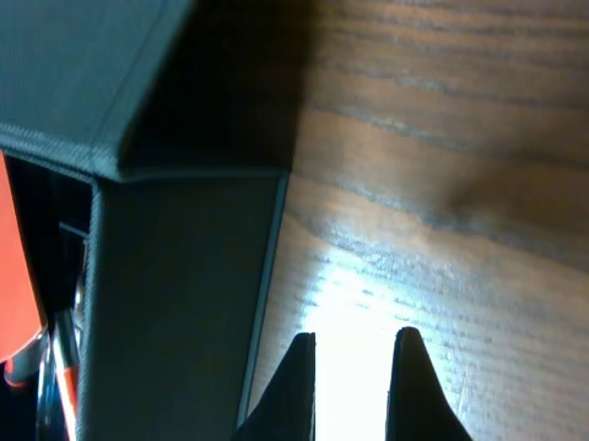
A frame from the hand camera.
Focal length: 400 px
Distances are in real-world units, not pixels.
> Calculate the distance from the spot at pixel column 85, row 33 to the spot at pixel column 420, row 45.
0.097 metres
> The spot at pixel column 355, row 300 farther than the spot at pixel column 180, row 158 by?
0.040 metres
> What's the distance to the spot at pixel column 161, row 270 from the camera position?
0.106 metres
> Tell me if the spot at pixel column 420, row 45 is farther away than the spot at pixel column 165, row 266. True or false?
true
